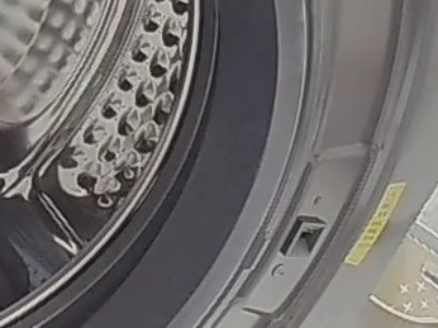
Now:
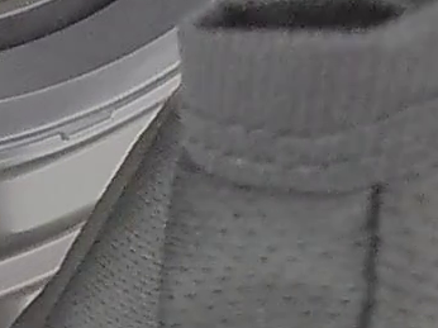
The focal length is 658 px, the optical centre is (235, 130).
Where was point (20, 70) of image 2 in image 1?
out of view
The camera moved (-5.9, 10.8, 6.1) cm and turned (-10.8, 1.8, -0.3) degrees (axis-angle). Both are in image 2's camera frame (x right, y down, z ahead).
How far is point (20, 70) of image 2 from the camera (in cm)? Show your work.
Same point in image 1: out of view, so can't triangulate
Estimated depth ≈ 23.5 cm
